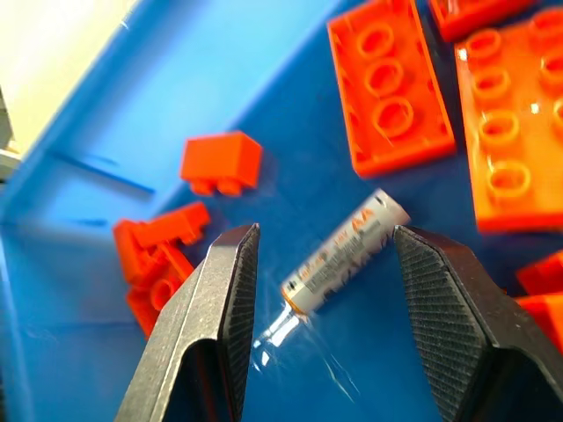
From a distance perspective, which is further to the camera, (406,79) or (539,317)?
(406,79)

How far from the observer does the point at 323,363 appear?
11.1 cm

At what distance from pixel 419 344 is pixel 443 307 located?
2.1 centimetres

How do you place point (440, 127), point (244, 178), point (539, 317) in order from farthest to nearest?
point (244, 178) → point (440, 127) → point (539, 317)

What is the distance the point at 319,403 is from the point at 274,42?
5.36 inches

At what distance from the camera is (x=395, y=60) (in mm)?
116

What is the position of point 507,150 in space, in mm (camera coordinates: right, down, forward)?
(62, -16, 93)

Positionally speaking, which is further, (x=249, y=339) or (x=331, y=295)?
(x=331, y=295)

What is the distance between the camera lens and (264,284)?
0.432ft

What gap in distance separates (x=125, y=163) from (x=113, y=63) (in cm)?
4.1

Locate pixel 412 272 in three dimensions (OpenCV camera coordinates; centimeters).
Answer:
(3.7, 1.7, 9.4)

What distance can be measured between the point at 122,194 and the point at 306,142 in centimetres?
8.5

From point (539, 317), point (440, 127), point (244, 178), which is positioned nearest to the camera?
point (539, 317)

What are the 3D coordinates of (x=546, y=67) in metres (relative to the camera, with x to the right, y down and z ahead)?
(0.075, -0.040, 0.095)

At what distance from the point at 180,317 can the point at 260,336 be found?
6.9 cm

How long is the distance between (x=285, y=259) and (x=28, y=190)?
0.10m

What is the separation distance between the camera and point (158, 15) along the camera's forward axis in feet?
0.39

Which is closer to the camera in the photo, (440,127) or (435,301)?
(435,301)

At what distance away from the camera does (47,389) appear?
10.3 cm

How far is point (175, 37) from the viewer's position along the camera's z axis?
12.4 centimetres

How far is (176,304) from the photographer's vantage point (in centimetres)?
6.7

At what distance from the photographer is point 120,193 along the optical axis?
0.15 metres

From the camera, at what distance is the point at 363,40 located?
0.12 meters
